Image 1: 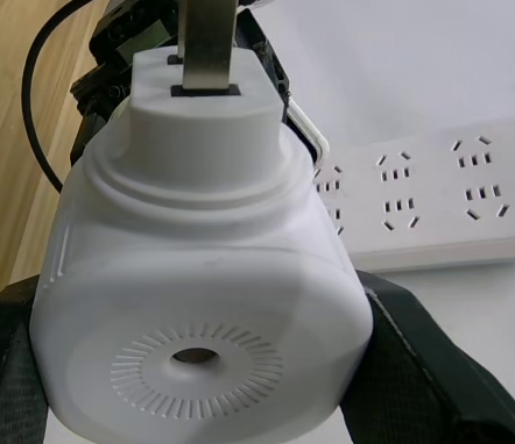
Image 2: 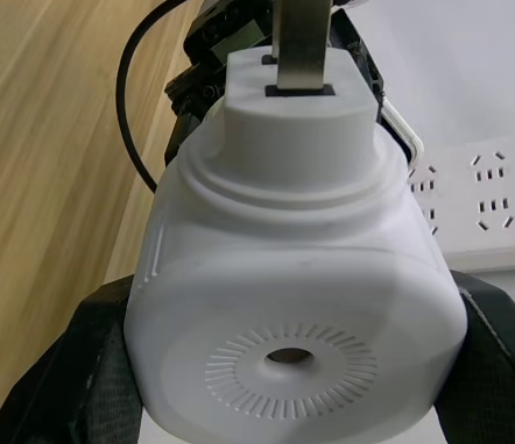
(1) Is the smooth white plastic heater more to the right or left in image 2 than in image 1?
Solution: Right.
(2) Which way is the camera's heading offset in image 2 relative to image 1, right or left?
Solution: Left.
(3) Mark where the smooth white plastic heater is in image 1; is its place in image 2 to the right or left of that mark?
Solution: Right.
